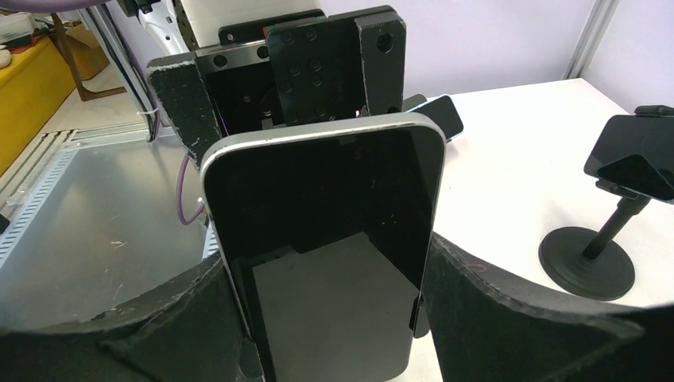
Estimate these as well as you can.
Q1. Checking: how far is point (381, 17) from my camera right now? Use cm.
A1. 14.8 cm

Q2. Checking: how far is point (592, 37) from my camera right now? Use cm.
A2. 78.7 cm

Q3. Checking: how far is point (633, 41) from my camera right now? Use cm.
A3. 70.6 cm

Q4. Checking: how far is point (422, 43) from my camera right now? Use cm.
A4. 76.9 cm

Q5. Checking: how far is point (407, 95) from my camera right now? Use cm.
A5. 84.8 cm

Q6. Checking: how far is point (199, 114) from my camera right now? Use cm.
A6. 14.7 cm

